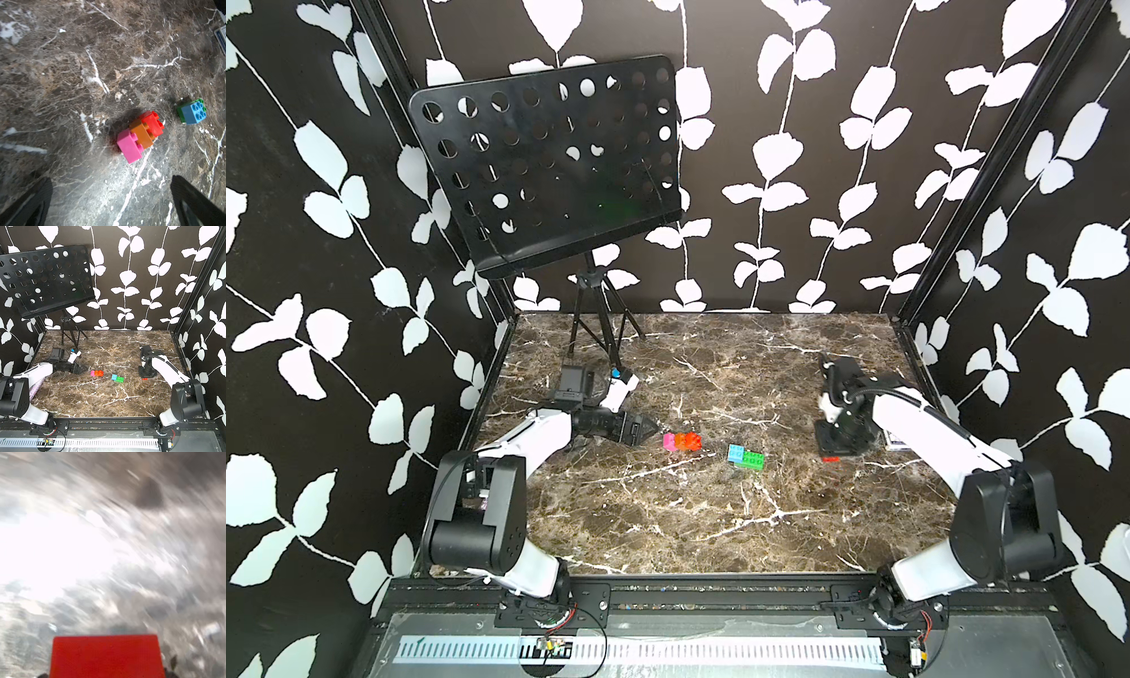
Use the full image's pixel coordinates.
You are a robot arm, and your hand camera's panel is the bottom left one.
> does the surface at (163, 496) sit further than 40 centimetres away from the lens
no
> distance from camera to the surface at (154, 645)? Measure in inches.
3.6 inches
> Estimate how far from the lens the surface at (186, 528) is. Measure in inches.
6.3 inches
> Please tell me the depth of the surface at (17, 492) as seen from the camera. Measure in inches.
6.0 inches
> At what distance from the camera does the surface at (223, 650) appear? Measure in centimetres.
20.1 centimetres
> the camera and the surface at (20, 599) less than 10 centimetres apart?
no
